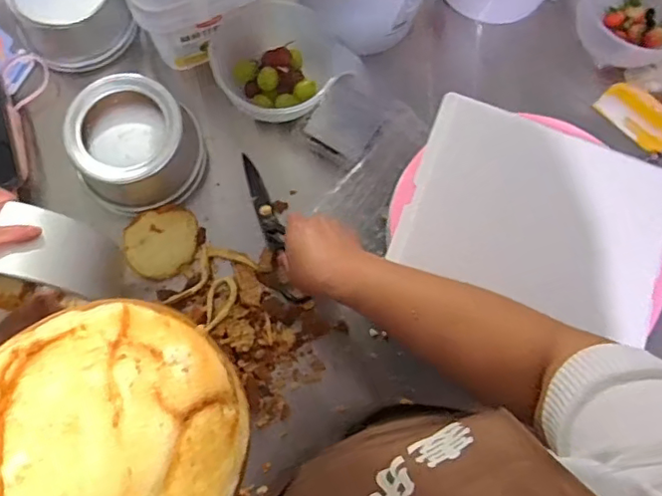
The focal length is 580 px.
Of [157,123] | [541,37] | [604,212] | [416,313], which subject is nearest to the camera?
[416,313]

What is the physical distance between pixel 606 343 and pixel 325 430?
13.73 inches

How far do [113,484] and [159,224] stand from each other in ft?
1.23

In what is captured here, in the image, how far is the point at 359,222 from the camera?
28.83 inches

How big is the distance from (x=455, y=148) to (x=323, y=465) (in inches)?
13.81

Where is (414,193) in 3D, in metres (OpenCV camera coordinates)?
(0.088, -0.059, 0.617)

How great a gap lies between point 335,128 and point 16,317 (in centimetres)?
42.6

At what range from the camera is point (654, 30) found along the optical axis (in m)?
0.78

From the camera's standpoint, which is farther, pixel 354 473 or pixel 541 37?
pixel 541 37

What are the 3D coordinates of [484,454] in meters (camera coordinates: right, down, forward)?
(0.086, 0.116, 0.335)

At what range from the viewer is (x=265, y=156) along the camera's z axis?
78.2cm

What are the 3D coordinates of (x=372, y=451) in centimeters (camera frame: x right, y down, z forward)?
(2.7, 13.4, 39.2)

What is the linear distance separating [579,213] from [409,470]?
0.37 metres

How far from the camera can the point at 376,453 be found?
0.39 meters

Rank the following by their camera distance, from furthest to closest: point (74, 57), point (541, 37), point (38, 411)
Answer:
point (541, 37), point (74, 57), point (38, 411)

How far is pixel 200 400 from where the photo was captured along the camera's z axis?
40.8 cm

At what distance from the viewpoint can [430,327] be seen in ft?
1.61

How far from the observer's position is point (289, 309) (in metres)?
0.70

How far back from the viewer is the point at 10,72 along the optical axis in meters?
0.73

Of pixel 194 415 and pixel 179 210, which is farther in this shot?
pixel 179 210

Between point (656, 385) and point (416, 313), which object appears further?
point (416, 313)

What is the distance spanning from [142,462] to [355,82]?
0.51 m

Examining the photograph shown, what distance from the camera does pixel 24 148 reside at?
2.354 feet
